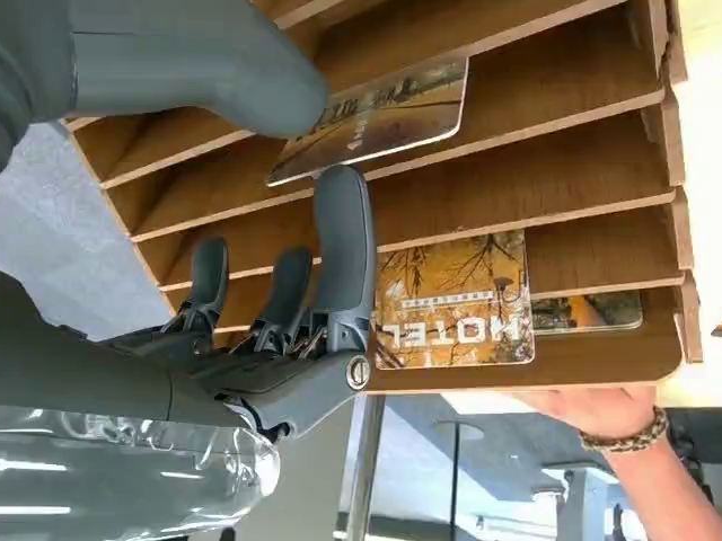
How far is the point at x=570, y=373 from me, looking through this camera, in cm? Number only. 16.9
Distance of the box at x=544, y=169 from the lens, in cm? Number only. 16.0
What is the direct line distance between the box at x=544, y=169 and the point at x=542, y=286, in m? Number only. 0.037
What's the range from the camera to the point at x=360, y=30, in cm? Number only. 17.2
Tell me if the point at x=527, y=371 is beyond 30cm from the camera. No.
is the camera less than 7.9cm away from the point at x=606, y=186 No.
